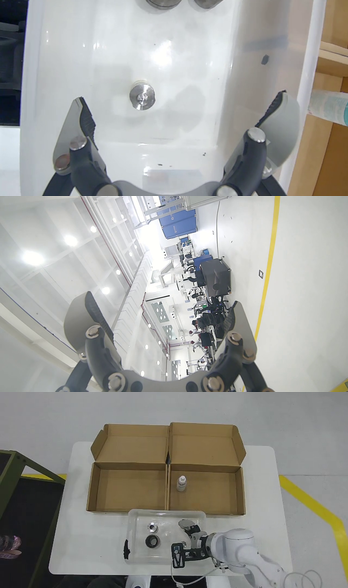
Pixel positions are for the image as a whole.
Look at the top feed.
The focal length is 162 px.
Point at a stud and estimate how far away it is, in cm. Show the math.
Pixel: (143, 97)
Edge pixels: (140, 81), (143, 110)
Span in the image = sqrt((143 - 140)^2 + (110 - 81)^2) = 29 px
True span ≈ 2.8 cm
Distance = focal length * true span / span in the image = 162 * 2.8 / 29 = 15.6 cm
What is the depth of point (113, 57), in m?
0.185
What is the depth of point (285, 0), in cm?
14.3
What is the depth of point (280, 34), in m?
0.147
